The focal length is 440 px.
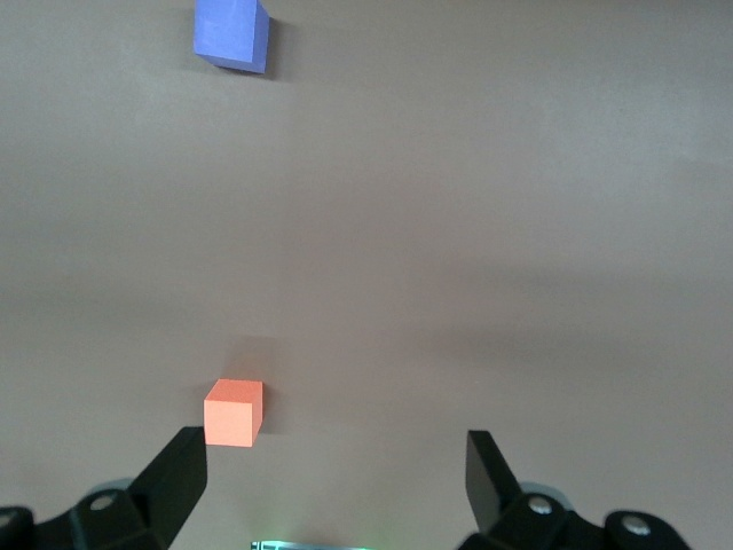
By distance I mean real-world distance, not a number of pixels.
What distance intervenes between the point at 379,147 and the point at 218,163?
195 millimetres

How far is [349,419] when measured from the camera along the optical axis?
0.626 meters

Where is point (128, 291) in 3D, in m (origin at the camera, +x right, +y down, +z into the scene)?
(-0.312, 0.019, 0.571)

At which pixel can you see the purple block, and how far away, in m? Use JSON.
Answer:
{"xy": [233, 34], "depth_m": 0.443}

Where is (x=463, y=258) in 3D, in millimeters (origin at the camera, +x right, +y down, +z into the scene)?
(120, -24, 568)

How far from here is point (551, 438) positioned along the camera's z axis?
0.640m

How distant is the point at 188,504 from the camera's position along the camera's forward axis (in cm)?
13.6

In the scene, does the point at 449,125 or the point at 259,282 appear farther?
the point at 259,282

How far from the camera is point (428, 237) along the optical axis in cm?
56.0

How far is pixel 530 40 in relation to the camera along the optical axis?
503 millimetres

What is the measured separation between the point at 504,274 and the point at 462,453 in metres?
0.272

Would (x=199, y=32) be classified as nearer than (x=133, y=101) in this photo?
Yes

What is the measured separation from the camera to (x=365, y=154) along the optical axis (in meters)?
0.532

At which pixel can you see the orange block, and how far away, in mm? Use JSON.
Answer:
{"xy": [234, 413], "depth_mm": 554}

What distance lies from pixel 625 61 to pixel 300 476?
27.13 inches

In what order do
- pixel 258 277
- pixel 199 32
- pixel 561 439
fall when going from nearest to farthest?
pixel 199 32 → pixel 258 277 → pixel 561 439

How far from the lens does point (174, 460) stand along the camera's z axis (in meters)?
0.127

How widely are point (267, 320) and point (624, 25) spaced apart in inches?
21.80

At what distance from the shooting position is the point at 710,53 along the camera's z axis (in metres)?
0.510
